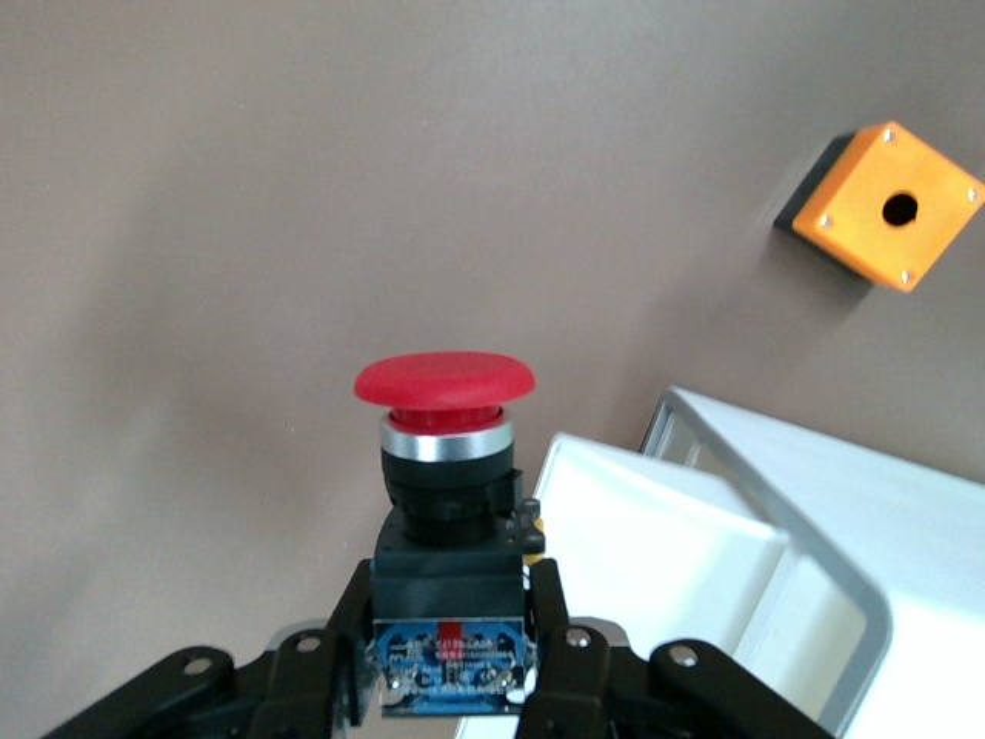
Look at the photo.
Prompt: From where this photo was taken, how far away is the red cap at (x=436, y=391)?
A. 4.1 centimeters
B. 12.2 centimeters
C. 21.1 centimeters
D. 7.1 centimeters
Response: B.

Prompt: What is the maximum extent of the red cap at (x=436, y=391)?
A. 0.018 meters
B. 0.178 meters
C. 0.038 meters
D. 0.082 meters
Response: C.

